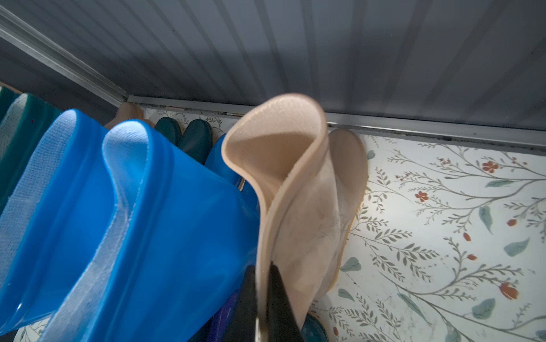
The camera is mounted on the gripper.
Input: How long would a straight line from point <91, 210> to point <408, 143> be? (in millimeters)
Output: That's roughly 412 millimeters.
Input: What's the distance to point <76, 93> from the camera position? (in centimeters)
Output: 55.5 centimeters from the camera.
